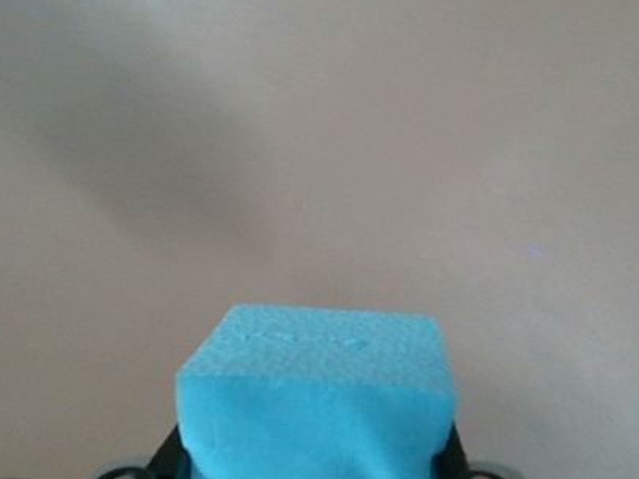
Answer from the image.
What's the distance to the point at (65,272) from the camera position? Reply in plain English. It's roughly 14.3 inches from the lens.
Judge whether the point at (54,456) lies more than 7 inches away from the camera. yes
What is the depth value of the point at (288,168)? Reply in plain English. The point at (288,168) sits about 13.9 inches away.
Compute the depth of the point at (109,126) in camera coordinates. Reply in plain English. Roughly 13.8 inches.
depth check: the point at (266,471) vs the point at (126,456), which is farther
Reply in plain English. The point at (126,456), by depth.
